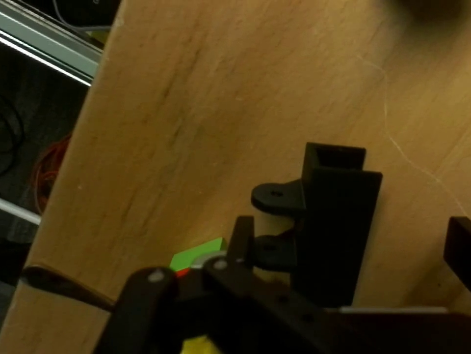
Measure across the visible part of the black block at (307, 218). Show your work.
Physical size: about 5.6 cm
Opposite edges: (252, 205), (368, 234)
Apparent size = sqrt((368 - 252)^2 + (234 - 205)^2) = 120 px
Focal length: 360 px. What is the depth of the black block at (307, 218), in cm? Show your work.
Depth = focal length * physical size / apparent size = 360 * 5.6 / 120 = 16.8 cm
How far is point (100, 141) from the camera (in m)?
0.182
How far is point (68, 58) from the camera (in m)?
0.256
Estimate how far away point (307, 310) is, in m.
0.087
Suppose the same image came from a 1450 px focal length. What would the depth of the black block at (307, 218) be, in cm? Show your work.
Depth = focal length * physical size / apparent size = 1450 * 5.6 / 120 = 67.7 cm
